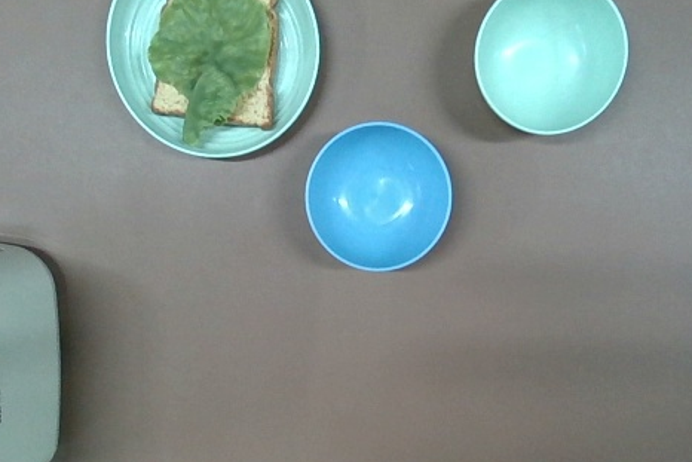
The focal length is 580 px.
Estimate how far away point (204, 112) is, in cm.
53.2
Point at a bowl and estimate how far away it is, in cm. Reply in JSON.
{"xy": [553, 39], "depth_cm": 53.8}
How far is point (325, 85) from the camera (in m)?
0.56
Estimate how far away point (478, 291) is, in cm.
60.0
